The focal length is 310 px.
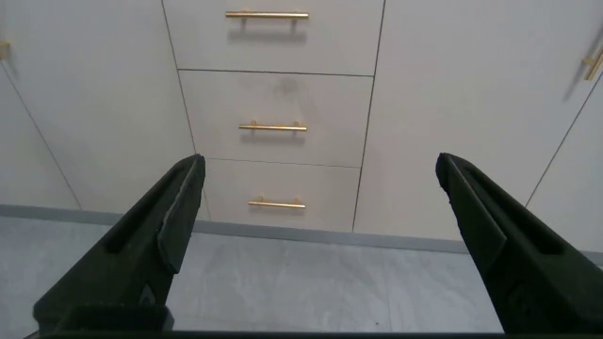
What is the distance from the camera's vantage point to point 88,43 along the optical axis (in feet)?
2.03

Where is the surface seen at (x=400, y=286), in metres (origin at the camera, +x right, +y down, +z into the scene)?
(0.273, 0.321, 0.844)

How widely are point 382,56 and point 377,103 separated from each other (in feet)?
0.32

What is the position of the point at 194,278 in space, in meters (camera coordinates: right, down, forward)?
(-0.301, 0.307, 0.868)

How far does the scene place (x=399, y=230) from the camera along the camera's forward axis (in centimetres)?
88.8

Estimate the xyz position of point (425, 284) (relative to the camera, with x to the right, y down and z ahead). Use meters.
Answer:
(0.341, 0.317, 0.845)

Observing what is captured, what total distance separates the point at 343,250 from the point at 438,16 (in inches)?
25.95

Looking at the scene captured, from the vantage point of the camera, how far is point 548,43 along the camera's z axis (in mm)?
557

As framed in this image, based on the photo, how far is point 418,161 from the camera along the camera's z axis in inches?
29.00

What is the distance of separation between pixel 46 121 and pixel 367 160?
0.79 metres

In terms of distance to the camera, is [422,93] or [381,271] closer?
[422,93]

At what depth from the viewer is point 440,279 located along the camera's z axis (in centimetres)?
86.1

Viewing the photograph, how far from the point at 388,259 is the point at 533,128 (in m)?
0.50

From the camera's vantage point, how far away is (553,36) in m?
0.55

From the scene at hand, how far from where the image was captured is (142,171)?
2.709 ft

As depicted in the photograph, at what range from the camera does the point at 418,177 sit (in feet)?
2.52

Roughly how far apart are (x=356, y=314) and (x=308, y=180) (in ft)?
1.20

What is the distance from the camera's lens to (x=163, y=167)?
808 mm

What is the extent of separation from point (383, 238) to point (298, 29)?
0.65 m

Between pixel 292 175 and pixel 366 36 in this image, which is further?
pixel 292 175
